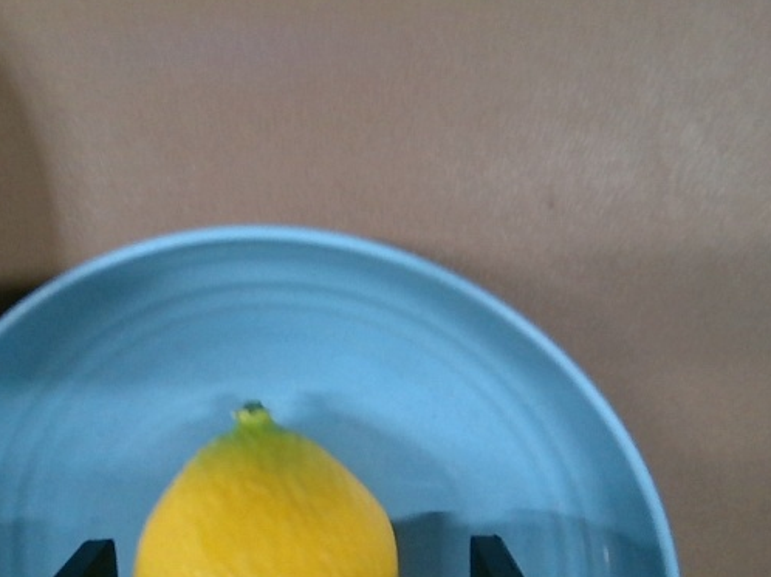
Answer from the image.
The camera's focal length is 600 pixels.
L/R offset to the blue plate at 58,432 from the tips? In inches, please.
left: 2.5

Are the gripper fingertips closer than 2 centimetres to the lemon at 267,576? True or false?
false

